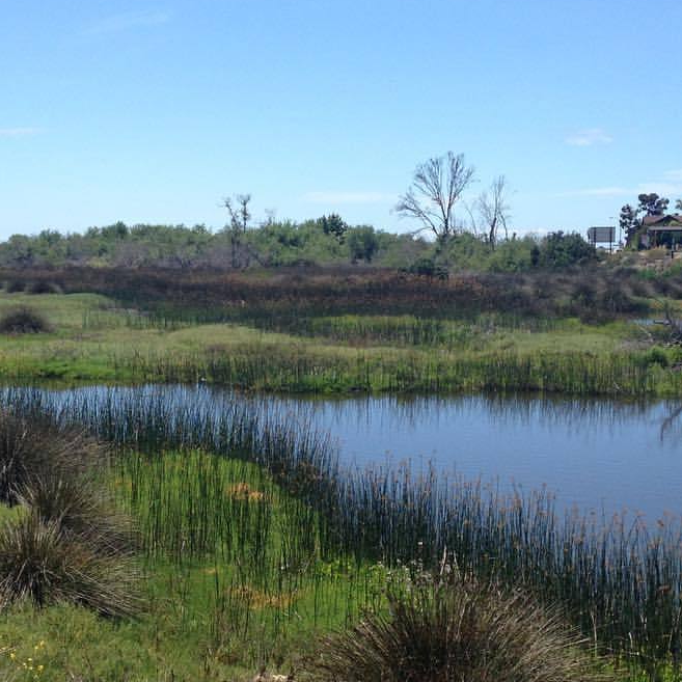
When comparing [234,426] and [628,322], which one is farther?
[628,322]

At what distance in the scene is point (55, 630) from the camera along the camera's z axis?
27.1 feet

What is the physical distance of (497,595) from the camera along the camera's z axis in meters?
6.99

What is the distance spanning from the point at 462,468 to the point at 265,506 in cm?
527

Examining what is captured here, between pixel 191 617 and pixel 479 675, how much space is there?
3801 mm

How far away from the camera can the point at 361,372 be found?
88.4 feet

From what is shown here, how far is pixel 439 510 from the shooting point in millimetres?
11818

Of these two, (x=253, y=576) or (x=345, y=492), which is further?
(x=345, y=492)

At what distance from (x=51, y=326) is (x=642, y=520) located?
76.1 feet

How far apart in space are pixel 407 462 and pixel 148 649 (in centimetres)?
514

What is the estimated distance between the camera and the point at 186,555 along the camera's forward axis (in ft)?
36.2

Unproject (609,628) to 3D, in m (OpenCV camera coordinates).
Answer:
(2.26, 2.42, 9.06)

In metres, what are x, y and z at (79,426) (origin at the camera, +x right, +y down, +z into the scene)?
(-3.70, 1.20, 15.08)

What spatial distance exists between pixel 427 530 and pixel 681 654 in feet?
11.1

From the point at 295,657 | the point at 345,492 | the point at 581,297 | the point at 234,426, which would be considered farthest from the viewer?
the point at 581,297

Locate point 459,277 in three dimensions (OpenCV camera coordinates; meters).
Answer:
(6.15, -3.29, 55.65)

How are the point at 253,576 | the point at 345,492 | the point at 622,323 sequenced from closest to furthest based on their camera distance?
the point at 253,576 < the point at 345,492 < the point at 622,323

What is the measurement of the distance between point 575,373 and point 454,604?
68.2 ft

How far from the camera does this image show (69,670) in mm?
7455

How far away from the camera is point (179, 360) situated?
27.3 meters

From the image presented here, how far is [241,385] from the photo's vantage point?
82.5ft

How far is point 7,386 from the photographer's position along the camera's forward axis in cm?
2406
